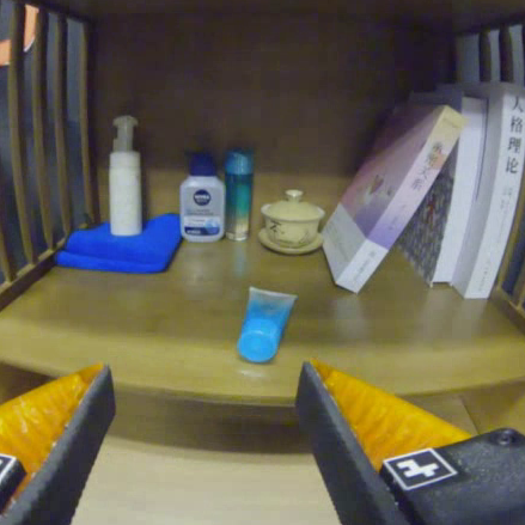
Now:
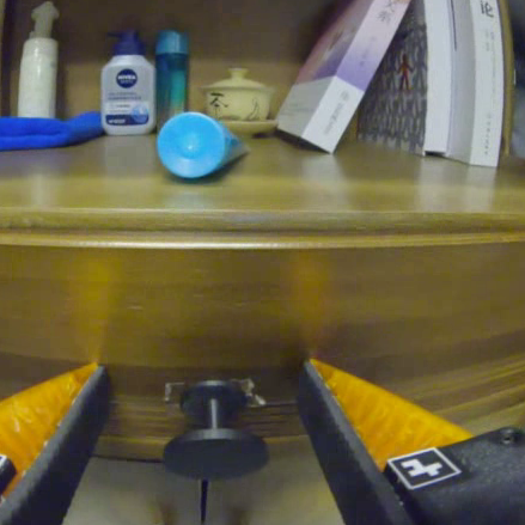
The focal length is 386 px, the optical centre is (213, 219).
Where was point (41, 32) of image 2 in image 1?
[124, 144]
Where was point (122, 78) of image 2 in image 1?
[198, 197]
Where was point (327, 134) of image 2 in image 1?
[355, 280]
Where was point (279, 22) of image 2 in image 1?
[333, 132]
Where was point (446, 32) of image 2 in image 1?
[472, 183]
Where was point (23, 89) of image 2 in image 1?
[114, 200]
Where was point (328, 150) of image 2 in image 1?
[354, 291]
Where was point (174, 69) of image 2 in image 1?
[240, 184]
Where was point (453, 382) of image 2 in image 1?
hidden
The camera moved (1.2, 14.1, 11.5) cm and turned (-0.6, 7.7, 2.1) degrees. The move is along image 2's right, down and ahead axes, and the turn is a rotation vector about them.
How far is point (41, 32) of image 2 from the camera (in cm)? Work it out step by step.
Match in image 1: (124, 144)
Lens distortion: too large to triangulate
Depth by eye ~ 37.7 cm
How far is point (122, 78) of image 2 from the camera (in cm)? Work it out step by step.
Match in image 1: (198, 197)
Lens distortion: too large to triangulate
Depth by eye ~ 39.0 cm
